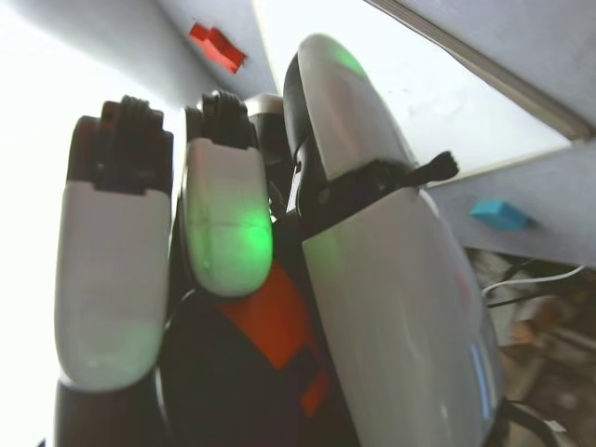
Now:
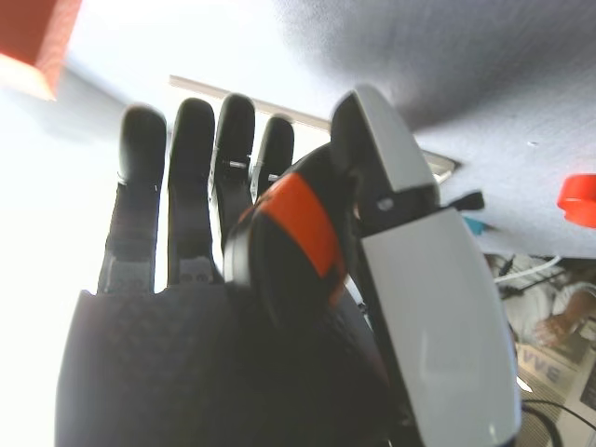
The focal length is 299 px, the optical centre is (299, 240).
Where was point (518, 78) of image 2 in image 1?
out of view
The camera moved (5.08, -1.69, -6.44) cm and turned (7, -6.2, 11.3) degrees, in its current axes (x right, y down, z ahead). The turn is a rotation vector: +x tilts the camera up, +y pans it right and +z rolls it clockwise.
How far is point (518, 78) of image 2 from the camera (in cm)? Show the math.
In image 1: out of view, so can't triangulate
Estimated depth ≈ 10.8 cm
